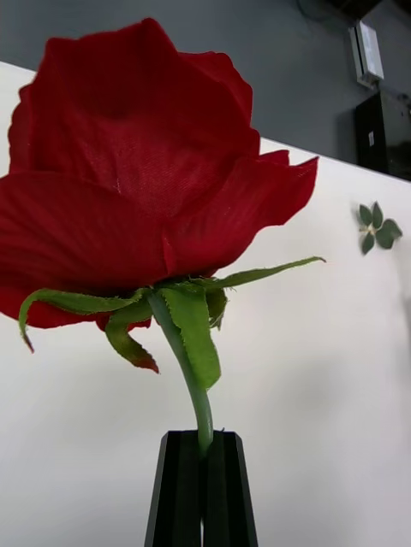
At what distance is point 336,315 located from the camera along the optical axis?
52.5 cm

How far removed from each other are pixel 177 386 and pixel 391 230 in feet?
1.750

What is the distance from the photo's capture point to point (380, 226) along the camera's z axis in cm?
63.4

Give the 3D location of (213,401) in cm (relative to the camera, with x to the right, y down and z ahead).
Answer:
(1.1, 14.7, 38.5)

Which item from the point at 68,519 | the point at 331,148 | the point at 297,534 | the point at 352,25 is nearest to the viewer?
the point at 68,519

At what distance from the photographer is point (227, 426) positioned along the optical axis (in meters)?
0.388

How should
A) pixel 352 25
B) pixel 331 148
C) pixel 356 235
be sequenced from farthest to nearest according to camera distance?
pixel 352 25 > pixel 331 148 > pixel 356 235

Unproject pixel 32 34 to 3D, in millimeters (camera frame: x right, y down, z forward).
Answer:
(-587, -825, 1142)

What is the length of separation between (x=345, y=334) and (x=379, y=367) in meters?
0.102

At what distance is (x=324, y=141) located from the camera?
1894 mm

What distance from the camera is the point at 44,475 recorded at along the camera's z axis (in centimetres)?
28.5

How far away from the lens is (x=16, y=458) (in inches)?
10.90

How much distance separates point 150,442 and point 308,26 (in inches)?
97.85

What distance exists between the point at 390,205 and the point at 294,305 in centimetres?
36.7

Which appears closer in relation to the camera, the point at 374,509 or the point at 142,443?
the point at 142,443

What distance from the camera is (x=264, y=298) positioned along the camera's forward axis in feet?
1.482

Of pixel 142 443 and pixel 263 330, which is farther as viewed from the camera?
pixel 263 330

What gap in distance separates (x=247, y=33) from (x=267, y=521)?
80.36 inches

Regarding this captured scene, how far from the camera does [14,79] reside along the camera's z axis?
12.91 inches

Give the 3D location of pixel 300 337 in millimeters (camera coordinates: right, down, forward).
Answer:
(137, 90, 476)

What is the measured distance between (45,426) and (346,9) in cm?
291.6

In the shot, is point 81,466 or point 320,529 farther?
point 320,529

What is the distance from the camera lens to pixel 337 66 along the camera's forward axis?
2.117 m
